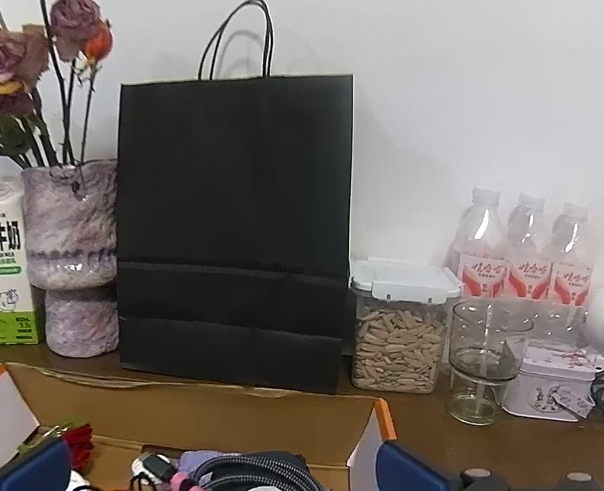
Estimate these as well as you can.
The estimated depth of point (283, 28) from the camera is 54.0 centimeters.
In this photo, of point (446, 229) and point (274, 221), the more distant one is point (446, 229).
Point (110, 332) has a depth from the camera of 54.9 centimeters.
